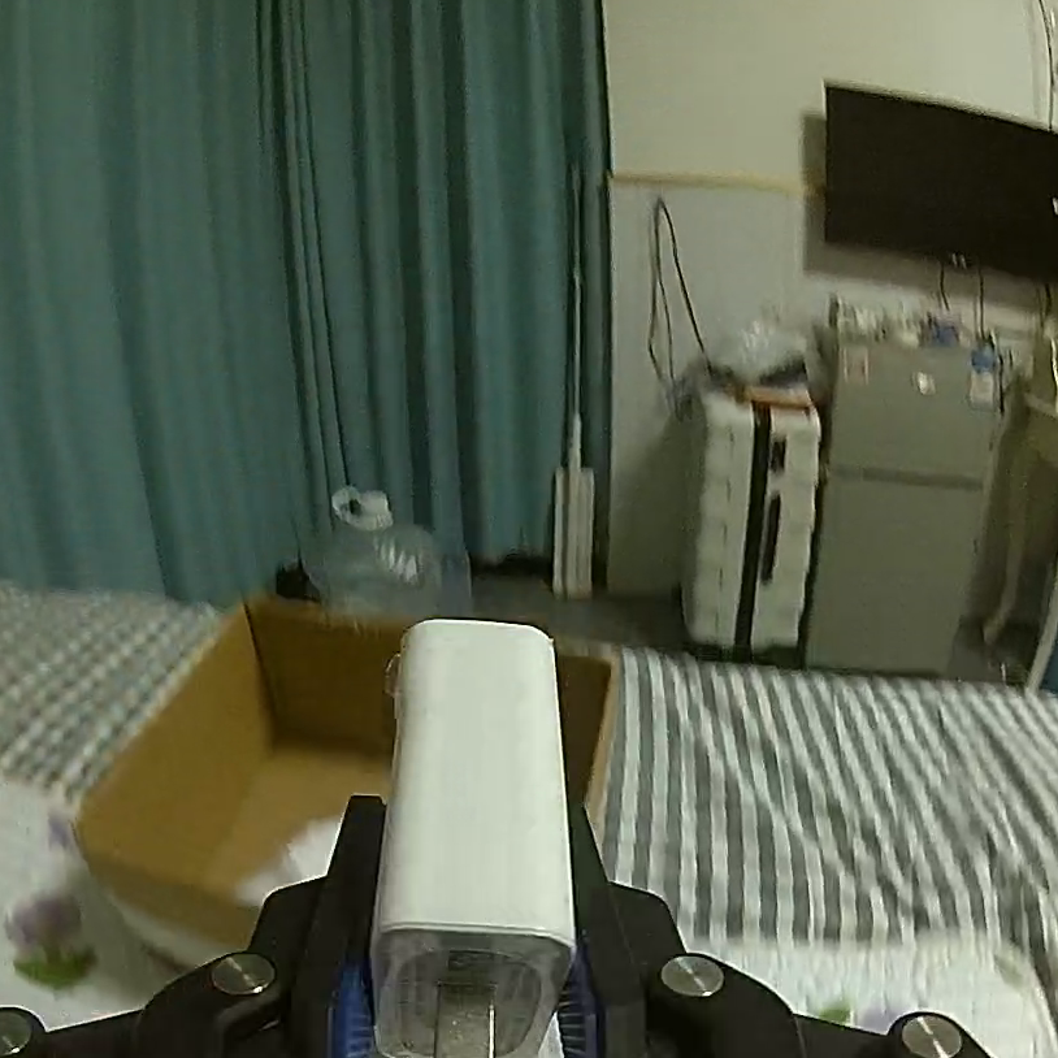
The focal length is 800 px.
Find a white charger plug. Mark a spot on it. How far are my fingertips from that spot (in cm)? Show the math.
Where the fingertips would meet: pixel (471, 835), depth ≈ 12.9 cm
White charger plug: pixel (476, 858), depth ≈ 8.3 cm
Forward = object depth − fingertip depth = 8.3 − 12.9 = -4.6 cm
Right of the fingertips ≈ 0.0 cm
Down from the fingertips ≈ -1.0 cm
Distance = √(forward² + right² + down²) = √((-4.6)² + 0.0² + (-1.0)²) = 4.7 cm
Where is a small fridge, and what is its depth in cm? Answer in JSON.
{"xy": [916, 412], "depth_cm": 152.2}
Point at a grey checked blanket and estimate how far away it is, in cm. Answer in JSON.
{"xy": [787, 806], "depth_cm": 45.6}
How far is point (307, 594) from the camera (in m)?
2.176
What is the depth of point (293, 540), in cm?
238.5
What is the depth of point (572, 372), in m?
2.161
